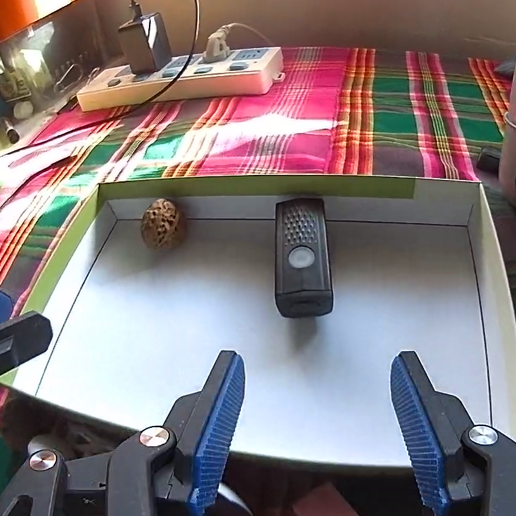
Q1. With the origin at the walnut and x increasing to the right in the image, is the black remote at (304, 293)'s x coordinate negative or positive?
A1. positive

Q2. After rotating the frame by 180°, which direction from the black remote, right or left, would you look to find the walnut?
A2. right

